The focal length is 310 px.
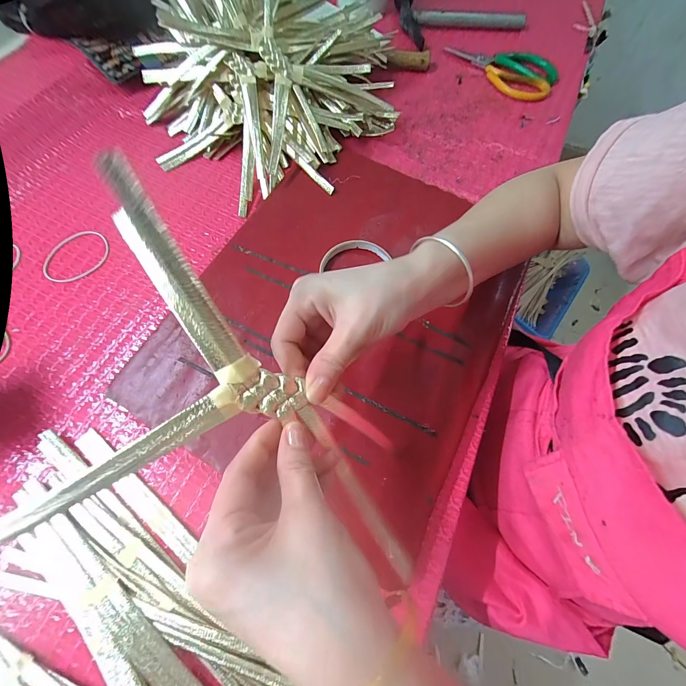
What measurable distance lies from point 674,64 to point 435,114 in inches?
48.99

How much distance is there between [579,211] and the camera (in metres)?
0.249

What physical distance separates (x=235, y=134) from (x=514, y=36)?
513 mm

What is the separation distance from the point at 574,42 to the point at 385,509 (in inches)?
31.57

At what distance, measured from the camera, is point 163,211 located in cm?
39.5

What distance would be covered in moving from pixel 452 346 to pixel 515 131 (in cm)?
37.4

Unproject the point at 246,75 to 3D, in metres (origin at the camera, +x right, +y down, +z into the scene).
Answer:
(-0.117, -0.326, 0.384)

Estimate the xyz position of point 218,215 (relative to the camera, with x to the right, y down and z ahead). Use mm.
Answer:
(-157, -161, 395)

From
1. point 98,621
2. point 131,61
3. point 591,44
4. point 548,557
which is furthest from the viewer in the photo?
point 591,44

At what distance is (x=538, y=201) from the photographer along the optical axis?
261 millimetres

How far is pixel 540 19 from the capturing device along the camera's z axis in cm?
55.0

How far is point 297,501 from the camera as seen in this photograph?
0.446ft

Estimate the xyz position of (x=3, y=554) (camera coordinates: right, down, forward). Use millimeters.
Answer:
(-276, 172, 256)

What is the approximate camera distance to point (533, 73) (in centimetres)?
50.4

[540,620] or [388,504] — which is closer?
[388,504]

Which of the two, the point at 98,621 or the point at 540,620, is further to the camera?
the point at 540,620

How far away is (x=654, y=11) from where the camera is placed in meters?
0.961

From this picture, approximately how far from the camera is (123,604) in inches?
9.44

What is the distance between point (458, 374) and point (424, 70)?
506 mm

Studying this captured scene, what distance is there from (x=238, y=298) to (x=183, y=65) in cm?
33.1

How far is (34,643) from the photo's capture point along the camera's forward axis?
23.7 cm

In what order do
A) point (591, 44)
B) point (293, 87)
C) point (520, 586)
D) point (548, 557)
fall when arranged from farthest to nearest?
point (591, 44) > point (293, 87) > point (520, 586) > point (548, 557)
